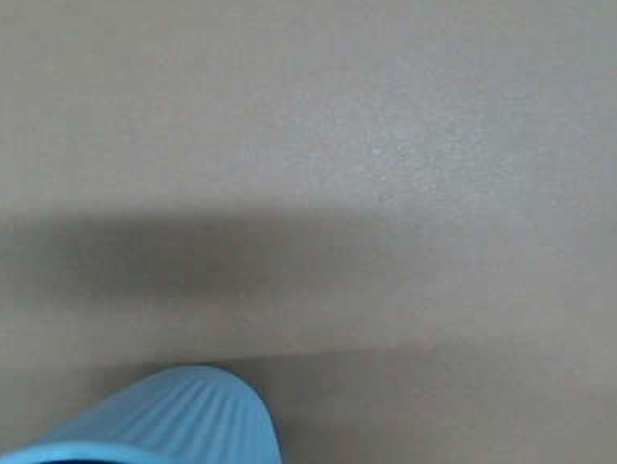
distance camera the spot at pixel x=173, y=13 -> In camera coordinates, the spot at pixel x=173, y=13 has a depth of 0.20m.
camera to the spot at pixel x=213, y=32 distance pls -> The spot at pixel x=213, y=32 sits 0.20m from the camera.
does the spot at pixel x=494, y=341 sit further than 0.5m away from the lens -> Nope.
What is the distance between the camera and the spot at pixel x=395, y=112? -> From the viewpoint of this photo, the spot at pixel x=395, y=112 is 0.20m away.
